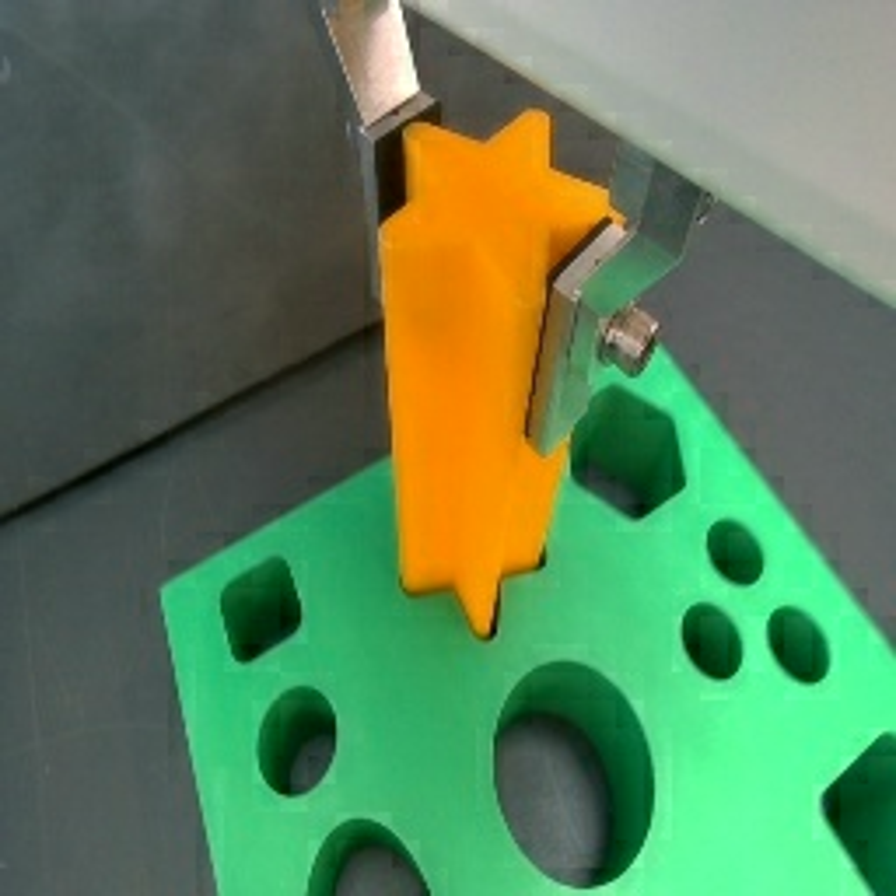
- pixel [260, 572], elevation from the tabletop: 4.7cm
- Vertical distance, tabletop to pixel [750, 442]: 0.0cm
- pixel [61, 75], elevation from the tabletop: 10.7cm
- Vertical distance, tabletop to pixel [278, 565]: 4.8cm
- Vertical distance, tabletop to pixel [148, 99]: 9.5cm
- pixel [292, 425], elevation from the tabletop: 0.0cm
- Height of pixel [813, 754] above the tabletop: 5.2cm
